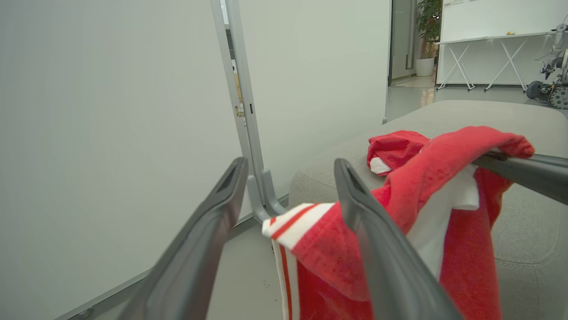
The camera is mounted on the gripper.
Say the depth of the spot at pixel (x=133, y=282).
Maybe 0.64 m.
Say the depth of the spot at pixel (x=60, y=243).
Maybe 0.51 m.
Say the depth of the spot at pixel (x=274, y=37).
Maybe 0.77 m.
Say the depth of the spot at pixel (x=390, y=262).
Maybe 0.06 m.
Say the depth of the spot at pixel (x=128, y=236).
Maybe 0.61 m.
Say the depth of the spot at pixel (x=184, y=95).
Maybe 0.63 m.
